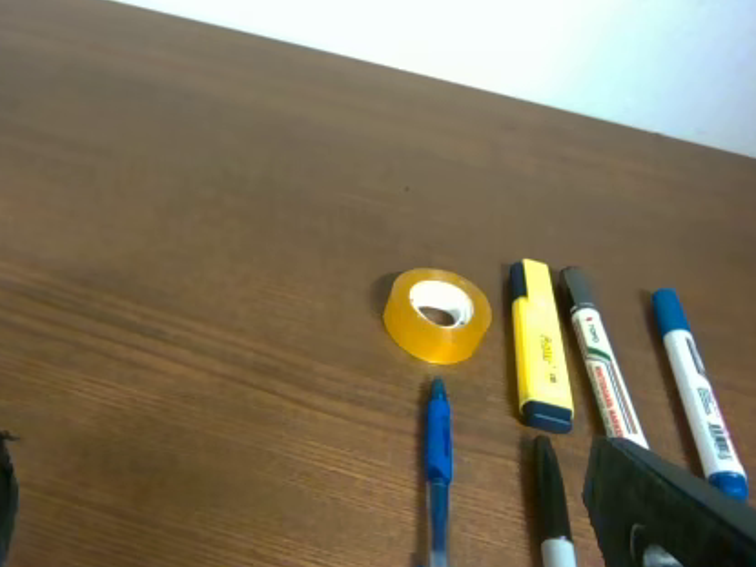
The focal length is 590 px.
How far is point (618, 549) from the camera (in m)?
0.086
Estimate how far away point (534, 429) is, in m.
0.290
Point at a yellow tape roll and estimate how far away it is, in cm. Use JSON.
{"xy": [434, 294], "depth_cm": 33.2}
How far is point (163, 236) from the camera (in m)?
0.352
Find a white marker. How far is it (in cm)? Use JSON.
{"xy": [612, 398], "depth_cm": 29.6}
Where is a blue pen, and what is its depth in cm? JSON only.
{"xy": [439, 443], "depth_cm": 26.3}
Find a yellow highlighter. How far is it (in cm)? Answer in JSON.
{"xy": [543, 387], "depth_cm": 29.3}
